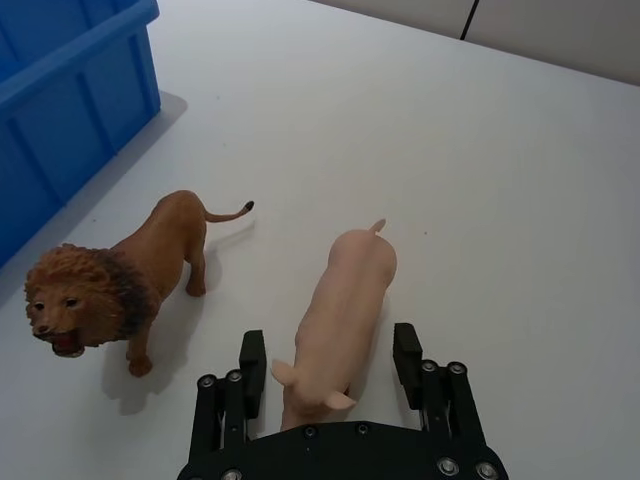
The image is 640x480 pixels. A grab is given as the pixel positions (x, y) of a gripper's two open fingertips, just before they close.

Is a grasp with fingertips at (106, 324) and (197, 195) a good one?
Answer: No

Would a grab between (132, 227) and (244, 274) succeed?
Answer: Yes

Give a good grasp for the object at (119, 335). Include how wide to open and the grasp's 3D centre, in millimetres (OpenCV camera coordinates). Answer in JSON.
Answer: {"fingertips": [[80, 395], [105, 237]], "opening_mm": 64, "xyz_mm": [-81, 24, 141]}

